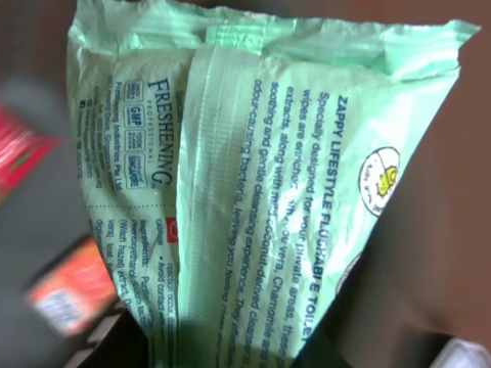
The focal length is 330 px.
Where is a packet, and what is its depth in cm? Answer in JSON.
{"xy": [313, 105], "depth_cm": 6.0}
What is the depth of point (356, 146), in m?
0.061
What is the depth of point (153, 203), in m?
0.067
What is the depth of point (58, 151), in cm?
32.9
